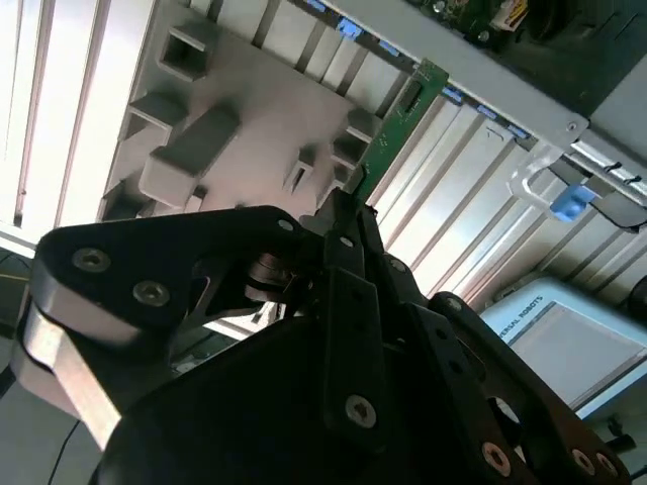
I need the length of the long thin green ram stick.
Approx. 56 mm.
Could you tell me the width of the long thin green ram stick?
Approx. 12 mm.
